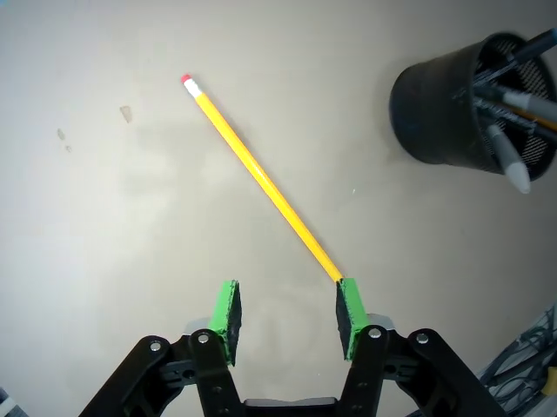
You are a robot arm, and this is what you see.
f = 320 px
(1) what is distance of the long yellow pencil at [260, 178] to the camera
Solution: 20.9cm
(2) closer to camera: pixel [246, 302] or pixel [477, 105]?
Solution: pixel [477, 105]
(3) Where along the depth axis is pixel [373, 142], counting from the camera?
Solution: 21.5cm
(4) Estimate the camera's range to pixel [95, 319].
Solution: 22.6cm
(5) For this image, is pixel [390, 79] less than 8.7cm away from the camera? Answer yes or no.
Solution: no
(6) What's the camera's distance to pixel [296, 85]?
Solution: 20.2cm
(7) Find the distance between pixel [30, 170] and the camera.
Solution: 19.3cm
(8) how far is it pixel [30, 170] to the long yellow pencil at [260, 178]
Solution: 18.5cm
